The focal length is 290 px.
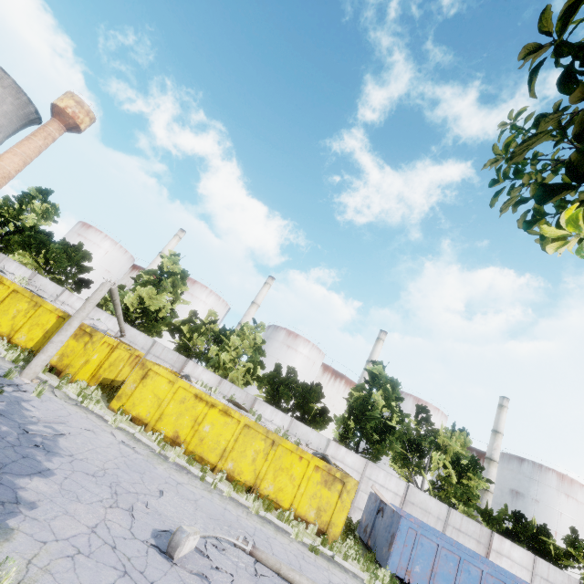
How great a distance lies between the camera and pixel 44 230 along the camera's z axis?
92.9 feet

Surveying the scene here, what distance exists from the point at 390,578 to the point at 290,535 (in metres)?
4.25

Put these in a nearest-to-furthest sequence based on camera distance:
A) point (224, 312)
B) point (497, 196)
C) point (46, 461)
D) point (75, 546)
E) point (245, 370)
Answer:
point (497, 196) → point (75, 546) → point (46, 461) → point (245, 370) → point (224, 312)

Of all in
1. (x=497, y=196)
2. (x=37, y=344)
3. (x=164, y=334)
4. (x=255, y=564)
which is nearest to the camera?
(x=497, y=196)

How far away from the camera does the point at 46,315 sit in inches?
590

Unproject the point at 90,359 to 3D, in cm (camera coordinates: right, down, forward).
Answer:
(-1008, 341, 1463)

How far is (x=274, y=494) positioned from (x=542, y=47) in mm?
15216

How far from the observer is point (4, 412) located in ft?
25.7

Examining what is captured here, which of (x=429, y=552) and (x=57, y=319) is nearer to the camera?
(x=429, y=552)

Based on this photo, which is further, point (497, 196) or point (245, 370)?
point (245, 370)

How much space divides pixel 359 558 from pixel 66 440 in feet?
39.1

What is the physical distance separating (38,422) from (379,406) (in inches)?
855

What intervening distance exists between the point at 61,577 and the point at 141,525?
95.0 inches

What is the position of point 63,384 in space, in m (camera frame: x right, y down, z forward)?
(-9.53, 3.86, 12.17)

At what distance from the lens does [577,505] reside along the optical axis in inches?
1811

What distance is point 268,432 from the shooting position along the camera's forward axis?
13.6 m

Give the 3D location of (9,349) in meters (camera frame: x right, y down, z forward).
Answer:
(-12.93, 2.65, 13.37)

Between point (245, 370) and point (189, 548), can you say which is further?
point (245, 370)

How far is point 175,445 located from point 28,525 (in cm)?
907

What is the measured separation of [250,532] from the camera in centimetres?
905

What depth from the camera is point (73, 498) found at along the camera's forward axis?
6.06 meters

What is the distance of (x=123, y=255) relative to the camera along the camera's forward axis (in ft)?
204

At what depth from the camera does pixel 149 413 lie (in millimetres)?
13586
